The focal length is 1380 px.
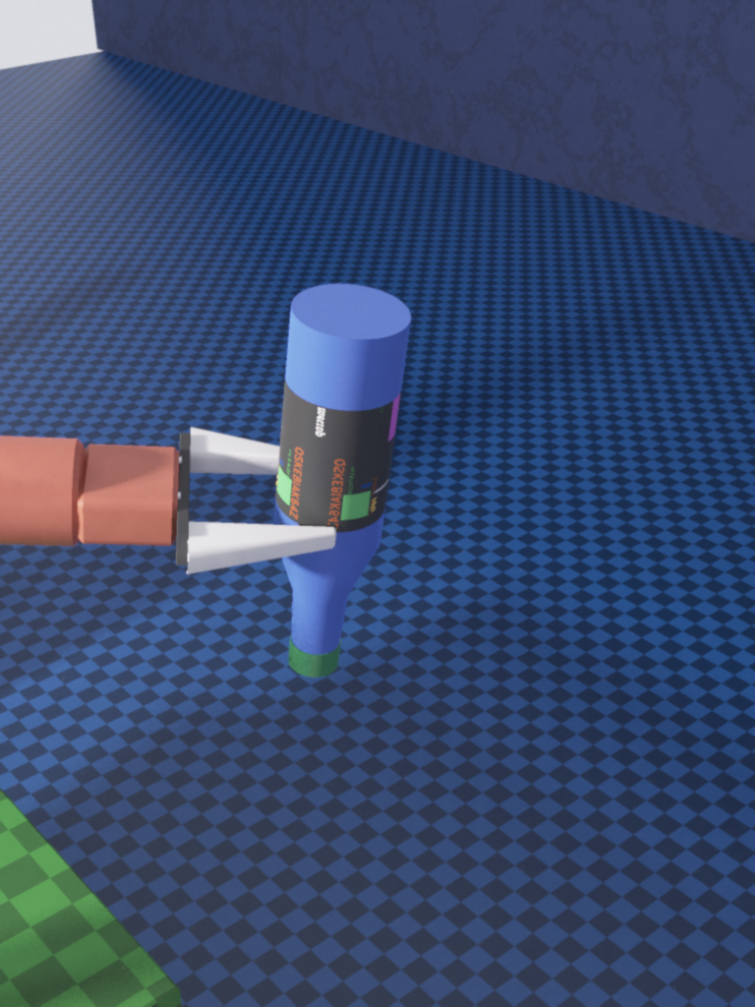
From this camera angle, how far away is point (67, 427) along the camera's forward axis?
9.640 feet

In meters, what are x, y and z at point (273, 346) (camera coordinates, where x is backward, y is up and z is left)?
(-3.286, 0.374, 0.248)

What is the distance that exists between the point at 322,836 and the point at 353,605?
1.809 ft

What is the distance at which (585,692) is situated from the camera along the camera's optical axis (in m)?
2.123

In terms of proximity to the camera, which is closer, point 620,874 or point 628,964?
point 628,964

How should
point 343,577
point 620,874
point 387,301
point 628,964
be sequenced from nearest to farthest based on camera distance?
point 387,301 → point 343,577 → point 628,964 → point 620,874

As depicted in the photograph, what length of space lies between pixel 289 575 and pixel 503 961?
1064mm

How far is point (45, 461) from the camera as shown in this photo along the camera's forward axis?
0.706m

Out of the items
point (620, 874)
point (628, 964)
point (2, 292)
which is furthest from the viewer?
point (2, 292)

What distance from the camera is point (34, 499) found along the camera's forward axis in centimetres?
70.1

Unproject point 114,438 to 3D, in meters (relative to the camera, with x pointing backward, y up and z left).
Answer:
(-2.891, 0.137, 0.552)

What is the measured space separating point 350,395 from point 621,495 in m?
2.024

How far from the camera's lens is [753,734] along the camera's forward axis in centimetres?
203.1

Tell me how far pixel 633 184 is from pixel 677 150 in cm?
19.9

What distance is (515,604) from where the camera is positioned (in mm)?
2333

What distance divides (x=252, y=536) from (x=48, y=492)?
106 mm

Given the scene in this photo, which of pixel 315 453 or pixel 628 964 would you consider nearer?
pixel 315 453

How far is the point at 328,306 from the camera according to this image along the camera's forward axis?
68.8 centimetres

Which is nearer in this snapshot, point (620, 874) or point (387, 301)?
point (387, 301)

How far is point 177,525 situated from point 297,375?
99 millimetres

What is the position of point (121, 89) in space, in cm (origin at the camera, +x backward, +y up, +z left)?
(-551.1, 165.5, 102.5)

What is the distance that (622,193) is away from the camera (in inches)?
163.15

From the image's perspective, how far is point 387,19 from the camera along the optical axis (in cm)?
466.6
